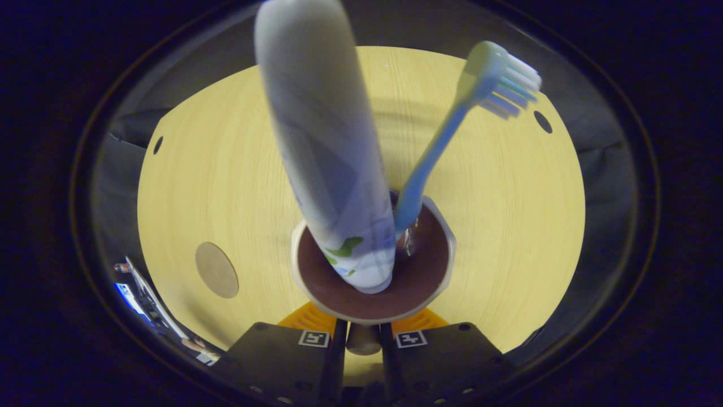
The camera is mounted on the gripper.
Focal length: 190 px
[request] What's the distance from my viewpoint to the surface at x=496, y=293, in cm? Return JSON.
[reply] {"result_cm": 17.1}
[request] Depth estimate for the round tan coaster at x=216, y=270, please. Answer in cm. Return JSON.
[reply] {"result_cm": 17.9}
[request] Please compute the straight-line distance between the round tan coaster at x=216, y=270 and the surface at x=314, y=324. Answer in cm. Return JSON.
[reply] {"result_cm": 21.0}
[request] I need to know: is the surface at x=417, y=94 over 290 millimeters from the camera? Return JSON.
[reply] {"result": false}
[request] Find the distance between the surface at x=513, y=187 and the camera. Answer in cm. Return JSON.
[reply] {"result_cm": 17.4}
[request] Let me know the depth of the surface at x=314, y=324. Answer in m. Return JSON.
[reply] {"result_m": 0.077}
